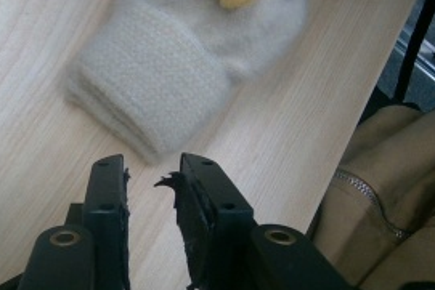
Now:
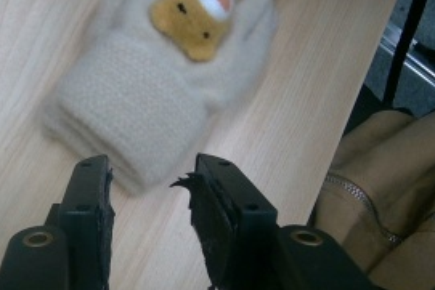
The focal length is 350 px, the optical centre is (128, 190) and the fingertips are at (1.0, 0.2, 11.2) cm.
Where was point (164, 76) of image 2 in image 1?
[182, 45]
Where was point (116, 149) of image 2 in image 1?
[129, 117]
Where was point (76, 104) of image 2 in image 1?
[93, 72]
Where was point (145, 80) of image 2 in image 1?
[161, 49]
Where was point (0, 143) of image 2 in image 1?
[24, 106]
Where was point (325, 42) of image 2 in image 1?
[346, 28]
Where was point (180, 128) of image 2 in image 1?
[196, 99]
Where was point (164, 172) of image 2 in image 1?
[178, 141]
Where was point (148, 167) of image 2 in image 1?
[160, 137]
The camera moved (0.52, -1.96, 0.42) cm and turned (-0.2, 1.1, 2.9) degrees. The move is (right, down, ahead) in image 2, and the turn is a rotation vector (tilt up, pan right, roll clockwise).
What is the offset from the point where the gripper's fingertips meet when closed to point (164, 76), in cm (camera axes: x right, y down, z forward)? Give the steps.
In image 1: (182, 45)
Lens distortion: small
Without the rotation = (182, 45) rotated by (0.2, -1.1, -2.9) degrees = (168, 42)
Disparity in y = 42 - 76 = -34 px
Pixels from centre = 42 - 190 = -148 px
Depth = (focal length * move down - pixels from centre * move ahead) / disparity = (350 * (-1.96) - (-148) * 0.42) / (-34) = (-686 - (-62.16)) / (-34) = -623.84 / (-34) = 18.3 cm
Right of the camera = (x - centre x) * depth / focal length = (164 - 128) * 18.3 / 350 = 1.9 cm
Down from the camera = (y - centre y) * depth / focal length = (76 - 190) * 18.3 / 350 = -6.0 cm
From the fingertips = (right, down, depth) - fingertips = (1.9, -6.0, 18.3) - (1.0, 0.2, 11.2) = (0.9, -6.2, 7.1) cm
Between the fingers? no
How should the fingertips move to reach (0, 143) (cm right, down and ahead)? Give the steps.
In image 1: (24, 106)
Lens distortion: small
Without the rotation = (24, 106) rotated by (0.2, -1.1, -2.9) degrees = (12, 110)
Disparity in y = 110 - 143 = -33 px
Pixels from centre = 110 - 190 = -80 px
Depth = (focal length * move down - pixels from centre * move ahead) / disparity = (350 * (-1.96) - (-80) * 0.42) / (-33) = (-686 - (-33.6)) / (-33) = -652.4 / (-33) = 19.8 cm
Right of the camera = (x - centre x) * depth / focal length = (0 - 128) * 19.8 / 350 = -7.2 cm
Down from the camera = (y - centre y) * depth / focal length = (143 - 190) * 19.8 / 350 = -2.7 cm
From the fingertips = (right, down, depth) - fingertips = (-7.2, -2.7, 19.8) - (1.0, 0.2, 11.2) = (-8.2, -2.9, 8.6) cm
Between the fingers? no
